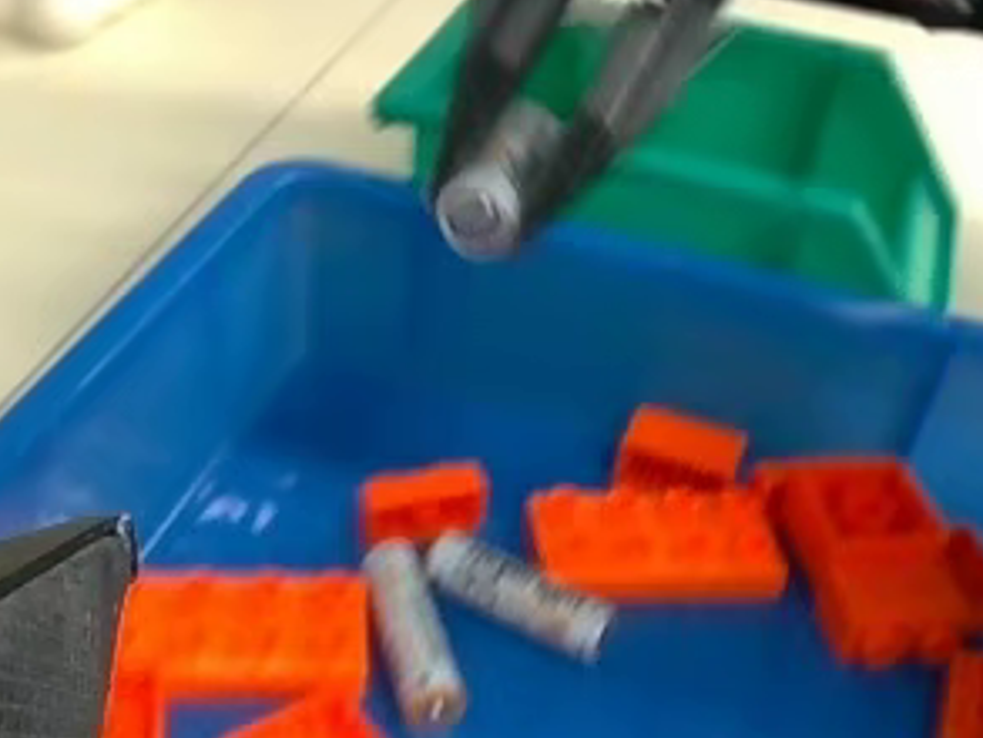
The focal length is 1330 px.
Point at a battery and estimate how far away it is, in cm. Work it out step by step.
Location: (471, 571)
Endpoints: (432, 554), (601, 636)
Size in the image = √((601 - 432)² + (636 - 554)²) = 188 px
Actual size ≈ 4.4 cm
Depth = focal length × actual size / size in the image = 1330 × 4.4 / 188 = 31.1 cm
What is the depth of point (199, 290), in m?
0.317
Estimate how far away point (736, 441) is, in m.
0.346
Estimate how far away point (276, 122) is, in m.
0.527
